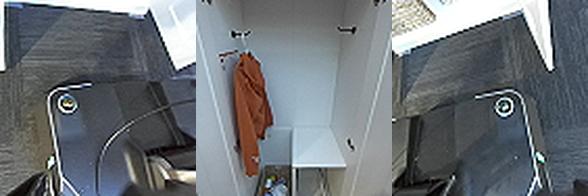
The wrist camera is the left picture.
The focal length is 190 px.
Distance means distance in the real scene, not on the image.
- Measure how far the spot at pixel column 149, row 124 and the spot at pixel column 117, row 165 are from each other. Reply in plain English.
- Straight line: 200 mm.
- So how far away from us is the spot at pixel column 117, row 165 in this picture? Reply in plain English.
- It's 516 mm away.
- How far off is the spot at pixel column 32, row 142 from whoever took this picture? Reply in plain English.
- Its depth is about 699 mm.
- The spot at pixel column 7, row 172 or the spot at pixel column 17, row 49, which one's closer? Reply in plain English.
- The spot at pixel column 7, row 172 is closest.
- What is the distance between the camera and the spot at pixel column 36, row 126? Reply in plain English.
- It's 722 mm away.
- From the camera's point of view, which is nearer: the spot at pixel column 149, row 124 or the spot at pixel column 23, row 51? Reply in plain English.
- Looks like the spot at pixel column 149, row 124.
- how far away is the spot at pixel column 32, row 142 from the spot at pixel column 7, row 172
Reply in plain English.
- I get 137 mm.
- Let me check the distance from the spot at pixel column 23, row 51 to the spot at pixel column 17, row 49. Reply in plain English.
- roughly 27 mm
